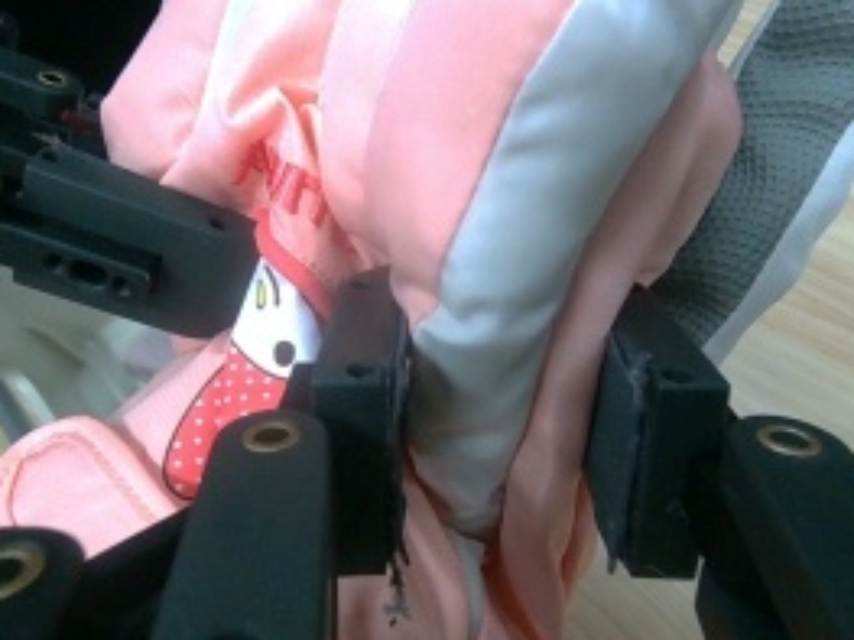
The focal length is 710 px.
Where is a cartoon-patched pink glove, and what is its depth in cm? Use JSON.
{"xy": [427, 82], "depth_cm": 7.3}
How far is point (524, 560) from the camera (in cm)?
9.3
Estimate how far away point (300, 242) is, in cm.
9.0
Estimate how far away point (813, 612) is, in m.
0.05
